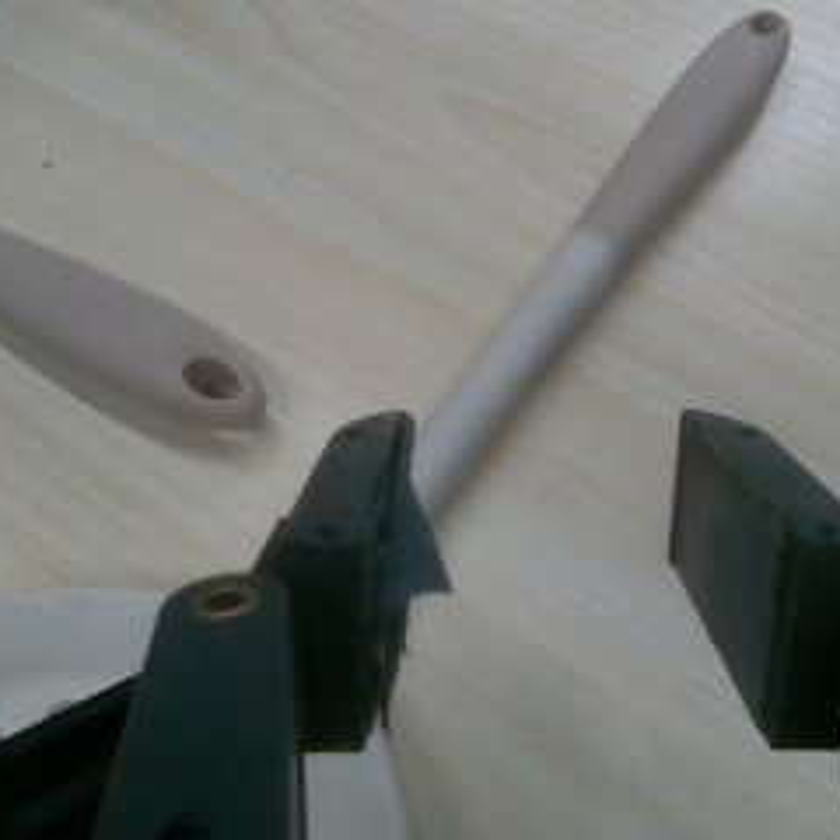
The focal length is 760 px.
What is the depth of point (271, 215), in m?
0.208
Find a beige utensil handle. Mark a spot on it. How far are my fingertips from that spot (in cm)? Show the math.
Where the fingertips would meet: pixel (534, 463), depth ≈ 11.2 cm
Beige utensil handle: pixel (92, 320), depth ≈ 17.0 cm
Forward = object depth - fingertip depth = 17.0 - 11.2 = 5.8 cm
Right of the fingertips ≈ -9.4 cm
Down from the fingertips ≈ -2.9 cm
Distance = √(forward² + right² + down²) = √(5.8² + (-9.4)² + (-2.9)²) = 11.4 cm
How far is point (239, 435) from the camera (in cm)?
17.6
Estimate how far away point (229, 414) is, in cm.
16.7
